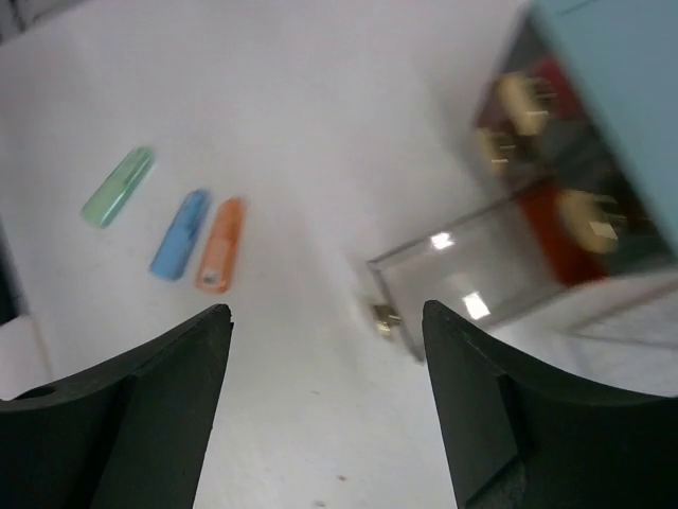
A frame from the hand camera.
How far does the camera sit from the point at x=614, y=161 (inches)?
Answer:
Its depth is about 8.7in.
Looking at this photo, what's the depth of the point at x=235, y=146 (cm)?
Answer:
It's about 39.9cm away.
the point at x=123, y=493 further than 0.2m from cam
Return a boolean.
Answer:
False
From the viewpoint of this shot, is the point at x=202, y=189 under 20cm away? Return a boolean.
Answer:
False
